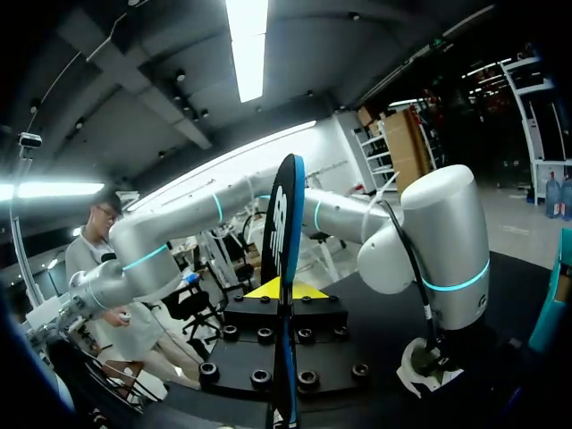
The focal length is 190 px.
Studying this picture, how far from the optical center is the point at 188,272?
168.7 cm

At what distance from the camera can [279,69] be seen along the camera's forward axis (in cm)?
292.9

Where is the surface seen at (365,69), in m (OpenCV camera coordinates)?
(1.701, -3.101, 3.026)

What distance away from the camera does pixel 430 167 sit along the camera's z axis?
2.678 m

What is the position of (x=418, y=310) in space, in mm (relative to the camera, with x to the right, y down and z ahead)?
(398, 303, 412)

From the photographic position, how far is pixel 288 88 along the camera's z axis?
12.736 ft

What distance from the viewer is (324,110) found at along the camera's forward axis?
4.797 meters

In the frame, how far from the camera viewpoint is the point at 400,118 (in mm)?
2675

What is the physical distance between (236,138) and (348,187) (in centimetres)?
333.0

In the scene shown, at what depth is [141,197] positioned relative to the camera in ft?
14.495

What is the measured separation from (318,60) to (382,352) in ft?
14.071

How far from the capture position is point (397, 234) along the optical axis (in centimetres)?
20.6

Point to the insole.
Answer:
(283,215)

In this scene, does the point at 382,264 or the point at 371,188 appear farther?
the point at 371,188

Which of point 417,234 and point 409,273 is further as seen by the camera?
point 409,273

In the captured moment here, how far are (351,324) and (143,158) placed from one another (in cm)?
546.6

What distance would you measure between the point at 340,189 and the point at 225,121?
354.3cm

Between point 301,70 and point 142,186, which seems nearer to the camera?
point 301,70
